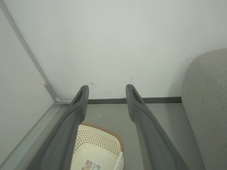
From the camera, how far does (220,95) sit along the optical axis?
292 millimetres

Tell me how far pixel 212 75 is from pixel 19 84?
827 millimetres

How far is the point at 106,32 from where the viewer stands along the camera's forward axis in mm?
517

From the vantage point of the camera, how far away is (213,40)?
1.516 ft

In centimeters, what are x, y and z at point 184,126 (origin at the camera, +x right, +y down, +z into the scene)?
(32.7, 19.0, 56.6)

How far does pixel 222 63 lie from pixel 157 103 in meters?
0.403

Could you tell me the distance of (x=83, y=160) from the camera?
512 mm

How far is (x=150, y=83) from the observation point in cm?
63.4

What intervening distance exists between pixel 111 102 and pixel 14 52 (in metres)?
0.631

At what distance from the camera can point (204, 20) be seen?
1.413ft

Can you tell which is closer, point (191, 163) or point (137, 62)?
point (191, 163)

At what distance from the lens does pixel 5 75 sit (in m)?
0.524

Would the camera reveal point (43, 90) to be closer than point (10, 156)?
No

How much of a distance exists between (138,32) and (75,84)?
477 mm

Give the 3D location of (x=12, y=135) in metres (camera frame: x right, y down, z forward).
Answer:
(-0.517, 0.264, 0.536)

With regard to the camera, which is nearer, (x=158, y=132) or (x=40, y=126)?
(x=158, y=132)

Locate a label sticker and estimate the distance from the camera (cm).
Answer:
(91, 164), 49.5 cm

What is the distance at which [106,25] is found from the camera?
1.636 feet
